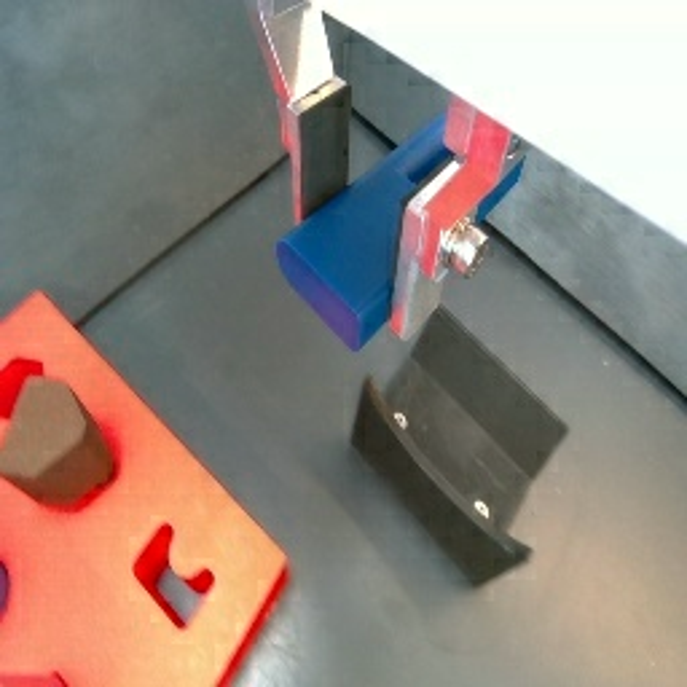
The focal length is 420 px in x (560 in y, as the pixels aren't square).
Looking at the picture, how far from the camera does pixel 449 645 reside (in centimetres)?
27.6

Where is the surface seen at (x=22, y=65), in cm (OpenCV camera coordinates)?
(-22.7, -15.3, 30.3)

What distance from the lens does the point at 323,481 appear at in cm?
31.2

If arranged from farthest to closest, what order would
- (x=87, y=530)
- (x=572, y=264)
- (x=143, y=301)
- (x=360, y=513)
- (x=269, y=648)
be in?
(x=572, y=264), (x=143, y=301), (x=360, y=513), (x=269, y=648), (x=87, y=530)

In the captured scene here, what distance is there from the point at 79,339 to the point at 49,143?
124mm

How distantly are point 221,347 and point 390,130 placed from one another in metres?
0.26

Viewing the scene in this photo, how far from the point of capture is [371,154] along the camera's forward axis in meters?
0.46

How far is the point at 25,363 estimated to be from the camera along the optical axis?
0.28m

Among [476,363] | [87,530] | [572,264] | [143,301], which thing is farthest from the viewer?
[572,264]

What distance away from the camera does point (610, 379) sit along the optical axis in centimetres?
36.9

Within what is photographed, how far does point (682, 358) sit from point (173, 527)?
41.9 cm

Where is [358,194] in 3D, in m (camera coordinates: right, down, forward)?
(0.008, -0.043, 0.158)

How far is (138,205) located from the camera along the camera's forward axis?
0.36 meters

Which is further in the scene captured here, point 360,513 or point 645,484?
point 645,484

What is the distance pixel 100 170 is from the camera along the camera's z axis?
1.109 feet

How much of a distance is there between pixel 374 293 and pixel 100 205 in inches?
11.80

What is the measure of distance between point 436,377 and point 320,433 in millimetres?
101

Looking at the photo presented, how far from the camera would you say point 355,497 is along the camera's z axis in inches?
12.18

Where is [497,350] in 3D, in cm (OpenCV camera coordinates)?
(14.4, 0.3, 37.2)

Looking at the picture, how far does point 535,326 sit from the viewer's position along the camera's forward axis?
0.39 m

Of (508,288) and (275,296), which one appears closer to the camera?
(275,296)

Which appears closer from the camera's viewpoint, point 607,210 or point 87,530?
point 87,530

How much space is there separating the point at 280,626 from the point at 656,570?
27.5cm
